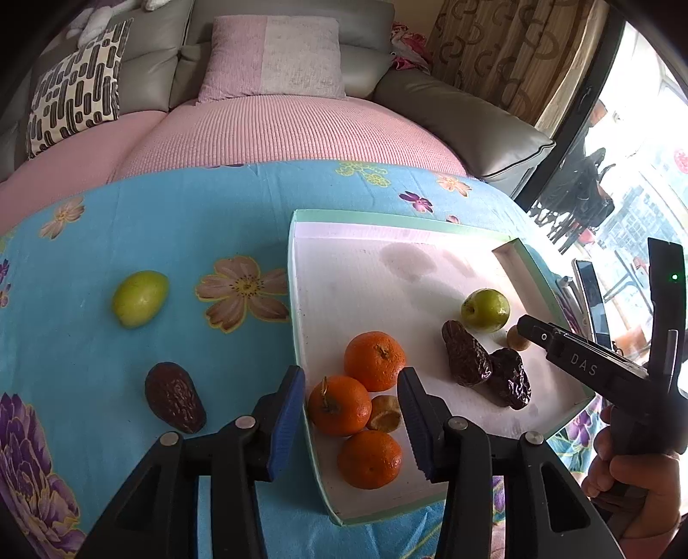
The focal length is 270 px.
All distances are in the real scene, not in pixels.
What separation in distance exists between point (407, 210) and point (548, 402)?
0.273 meters

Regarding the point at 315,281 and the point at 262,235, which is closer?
the point at 315,281

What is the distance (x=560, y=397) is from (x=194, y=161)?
22.26 inches

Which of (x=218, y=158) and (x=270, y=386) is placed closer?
(x=270, y=386)

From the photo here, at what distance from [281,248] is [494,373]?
0.208 metres

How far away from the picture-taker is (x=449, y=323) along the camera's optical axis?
0.197 m

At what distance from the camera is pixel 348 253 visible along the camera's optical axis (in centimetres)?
23.8

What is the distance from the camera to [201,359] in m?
0.156

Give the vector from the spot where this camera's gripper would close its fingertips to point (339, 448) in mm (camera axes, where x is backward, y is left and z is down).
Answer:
(-14, 6, 54)

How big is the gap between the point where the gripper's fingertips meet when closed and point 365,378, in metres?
0.023

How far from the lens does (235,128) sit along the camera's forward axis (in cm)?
35.4

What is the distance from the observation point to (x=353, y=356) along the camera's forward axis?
15.3 cm

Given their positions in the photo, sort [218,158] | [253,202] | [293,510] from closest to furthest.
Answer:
[293,510]
[253,202]
[218,158]

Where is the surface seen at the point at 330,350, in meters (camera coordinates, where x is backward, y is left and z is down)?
(-0.181, 0.013, 0.032)

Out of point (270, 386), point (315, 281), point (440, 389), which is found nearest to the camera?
point (270, 386)

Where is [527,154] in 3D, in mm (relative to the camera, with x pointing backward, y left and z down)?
(-470, -447, -373)

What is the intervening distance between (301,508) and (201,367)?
0.363 feet

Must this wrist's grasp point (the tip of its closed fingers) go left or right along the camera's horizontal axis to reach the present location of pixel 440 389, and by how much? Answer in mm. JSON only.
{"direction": "right", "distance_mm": 69}

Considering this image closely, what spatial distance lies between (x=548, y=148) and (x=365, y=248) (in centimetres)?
68.3

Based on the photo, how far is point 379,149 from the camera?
0.423 meters

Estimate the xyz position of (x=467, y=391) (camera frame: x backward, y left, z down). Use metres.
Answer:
(-0.186, -0.094, 0.070)

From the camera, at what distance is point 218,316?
0.583 feet

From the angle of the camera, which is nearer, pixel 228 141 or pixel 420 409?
pixel 420 409

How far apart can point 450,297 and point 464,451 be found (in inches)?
7.65

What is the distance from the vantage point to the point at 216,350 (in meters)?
0.163

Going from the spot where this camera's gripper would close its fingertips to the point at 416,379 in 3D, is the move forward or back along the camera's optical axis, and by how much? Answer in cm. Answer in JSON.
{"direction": "back", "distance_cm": 2.9}

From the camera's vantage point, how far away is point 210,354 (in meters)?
0.160
